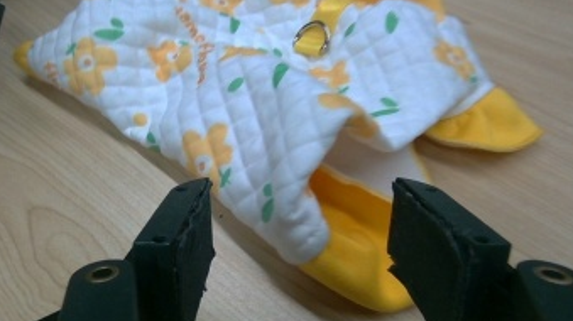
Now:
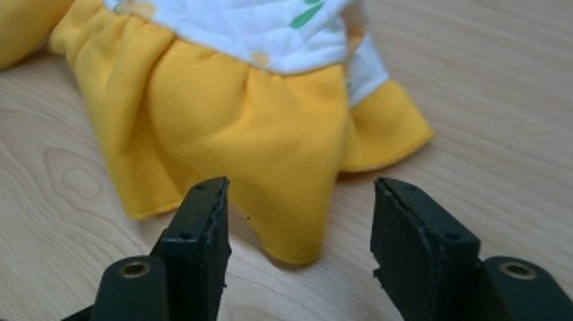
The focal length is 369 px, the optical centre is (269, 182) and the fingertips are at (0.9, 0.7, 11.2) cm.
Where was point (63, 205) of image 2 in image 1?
[44, 279]
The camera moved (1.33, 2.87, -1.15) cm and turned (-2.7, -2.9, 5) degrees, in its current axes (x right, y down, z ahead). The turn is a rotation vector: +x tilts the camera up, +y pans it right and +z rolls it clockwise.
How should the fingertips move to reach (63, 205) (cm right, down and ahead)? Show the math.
In image 1: (44, 279)
Lens distortion: small
Corrected for the turn = (44, 279) rotated by (2.7, 2.9, -5) degrees = (79, 276)
Disparity in y = 276 − 205 = 71 px
Pixels from centre = 276 − 182 = 94 px
Depth = (focal length × move down − pixels from centre × move ahead) / disparity = (369 × 2.87 − 94 × (-1.15)) / 71 = (1059.03 − (-108.1)) / 71 = 1167.13 / 71 = 16.4 cm
Right of the camera = (x − centre x) × depth / focal length = (63 − 269) × 16.4 / 369 = -9.2 cm
Down from the camera = (y − centre y) × depth / focal length = (205 − 182) × 16.4 / 369 = 1.0 cm
Offset = (right, down, depth) − fingertips = (-9.2, 1.0, 16.4) − (0.9, 0.7, 11.2) = (-10.1, 0.3, 5.2) cm
If I closed now, would that point be between the fingertips? no
